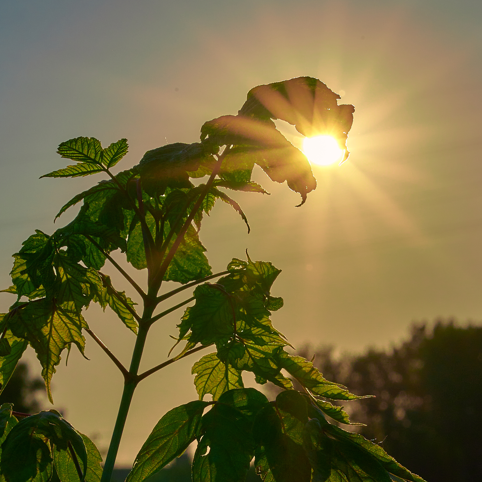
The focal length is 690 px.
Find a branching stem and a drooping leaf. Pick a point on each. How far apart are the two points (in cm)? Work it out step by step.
Branching stem: at (190, 285), depth ≈ 45.0 cm
Drooping leaf: at (302, 107), depth ≈ 41.4 cm
Difference across the image ≈ 12.9 cm
Depth difference = 45.0 - 41.4 = 3.6 cm
Distance = sqrt(difference across the image^2 + depth difference^2) = sqrt(12.9^2 + 3.6^2) = 13.4 cm
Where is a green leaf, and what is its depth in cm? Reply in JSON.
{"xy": [48, 333], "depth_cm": 45.0}
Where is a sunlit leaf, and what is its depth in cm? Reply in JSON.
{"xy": [75, 170], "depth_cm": 50.5}
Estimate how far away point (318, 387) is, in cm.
40.3
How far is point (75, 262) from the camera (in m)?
0.435
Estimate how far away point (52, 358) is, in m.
0.450
